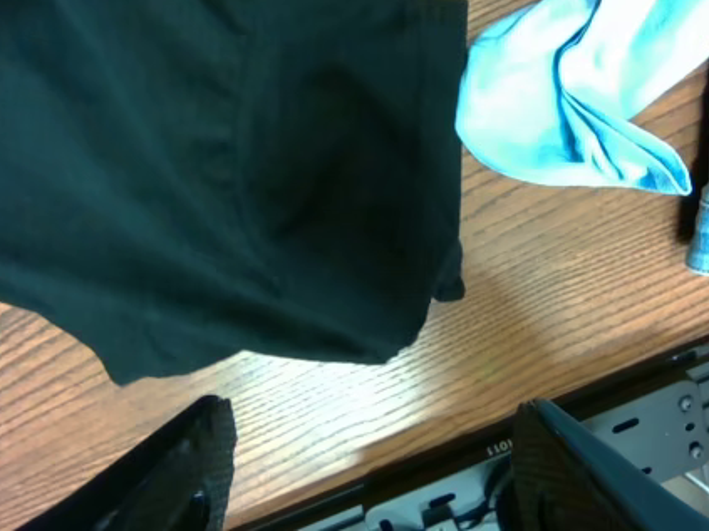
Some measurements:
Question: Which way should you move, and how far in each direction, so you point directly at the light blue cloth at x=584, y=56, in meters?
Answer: Correction is 0.090 meters to the right and 0.041 meters up.

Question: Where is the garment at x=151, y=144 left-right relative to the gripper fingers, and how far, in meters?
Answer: 0.097 meters to the left.

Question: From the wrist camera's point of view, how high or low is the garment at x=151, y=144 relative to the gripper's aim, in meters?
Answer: Estimate: 0.006 meters up.

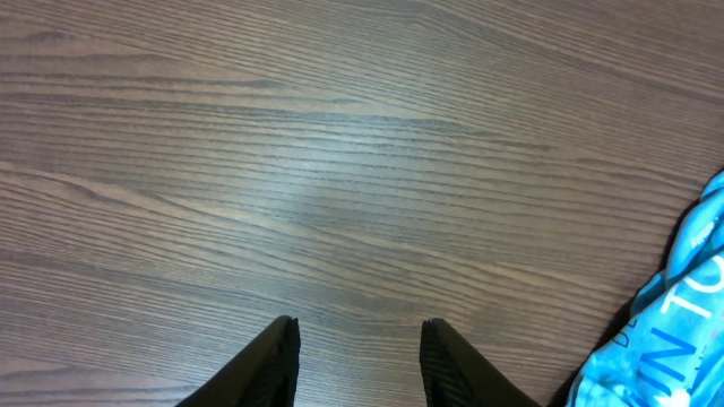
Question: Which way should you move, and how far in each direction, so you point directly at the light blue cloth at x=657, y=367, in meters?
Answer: Correction is 0.259 meters to the right and 0.191 meters down.

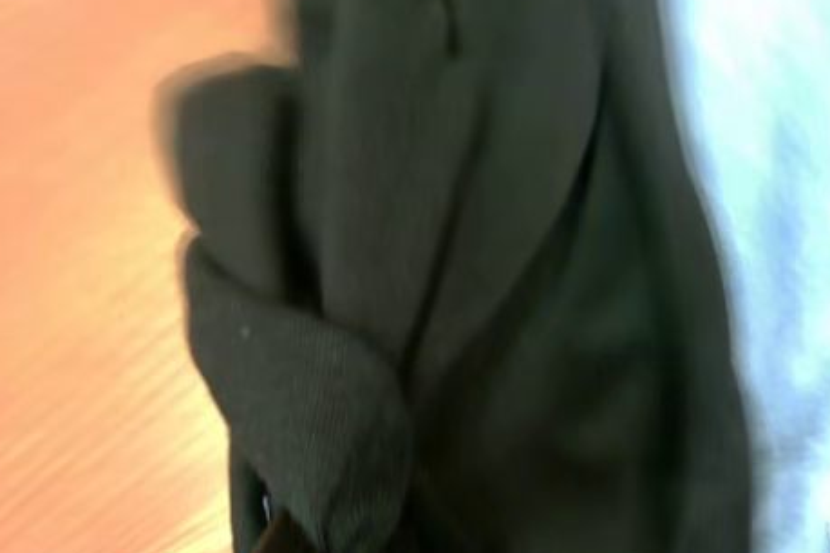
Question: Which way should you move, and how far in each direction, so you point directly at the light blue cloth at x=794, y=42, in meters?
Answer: Correction is 0.173 meters to the right and 0.067 meters up.

